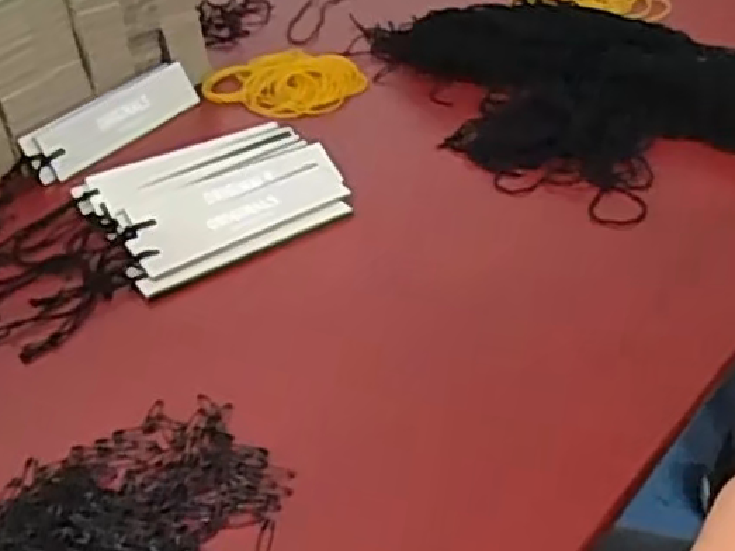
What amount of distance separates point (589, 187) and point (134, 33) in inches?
12.92

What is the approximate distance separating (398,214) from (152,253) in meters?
0.14

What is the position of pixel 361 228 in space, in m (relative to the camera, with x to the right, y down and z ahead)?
(-0.003, -0.026, 0.509)

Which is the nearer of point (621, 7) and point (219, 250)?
point (219, 250)

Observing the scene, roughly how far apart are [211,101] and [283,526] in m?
0.40

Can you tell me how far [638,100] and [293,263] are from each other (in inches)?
10.00

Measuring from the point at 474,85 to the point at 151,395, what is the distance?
1.114 feet

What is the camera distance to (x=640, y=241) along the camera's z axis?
0.49 m

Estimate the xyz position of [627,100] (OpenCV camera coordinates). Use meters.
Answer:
(0.166, -0.111, 0.579)

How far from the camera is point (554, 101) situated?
58.5cm

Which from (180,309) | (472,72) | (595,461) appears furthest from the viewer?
(472,72)

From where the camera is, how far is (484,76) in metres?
0.63

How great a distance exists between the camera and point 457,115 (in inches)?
23.87

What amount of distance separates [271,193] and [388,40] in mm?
245

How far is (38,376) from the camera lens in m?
0.43

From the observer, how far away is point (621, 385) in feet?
1.32

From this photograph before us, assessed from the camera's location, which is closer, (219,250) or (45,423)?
(45,423)

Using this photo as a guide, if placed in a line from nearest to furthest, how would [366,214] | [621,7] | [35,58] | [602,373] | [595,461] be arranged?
[595,461]
[602,373]
[366,214]
[35,58]
[621,7]

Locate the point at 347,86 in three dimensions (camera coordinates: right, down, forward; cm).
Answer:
(-1.4, -13.6, 65.3)

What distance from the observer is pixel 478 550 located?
333mm

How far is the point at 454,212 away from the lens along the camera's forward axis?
20.42 inches

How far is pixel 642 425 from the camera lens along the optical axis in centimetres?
38.2

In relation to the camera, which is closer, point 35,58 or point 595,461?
point 595,461
